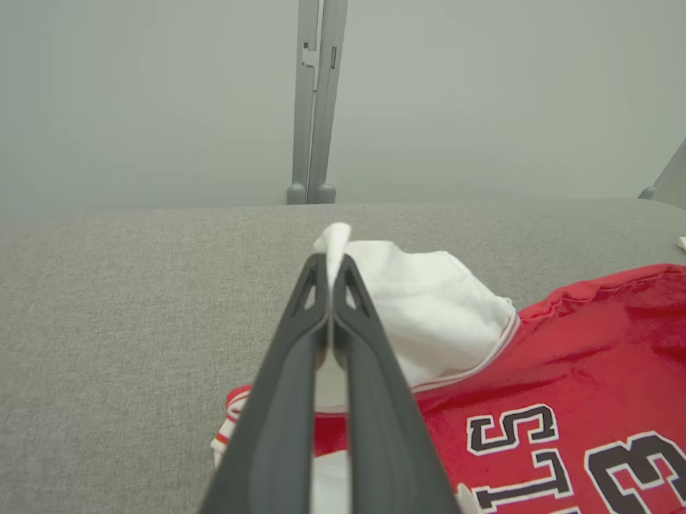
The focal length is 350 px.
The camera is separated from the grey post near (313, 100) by 62.7 cm.
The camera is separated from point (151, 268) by 30.0 cm.
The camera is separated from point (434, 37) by 60.4 cm.
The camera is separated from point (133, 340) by 24.2 cm.
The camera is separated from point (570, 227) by 46.4 cm.
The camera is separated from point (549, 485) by 21.0 cm.
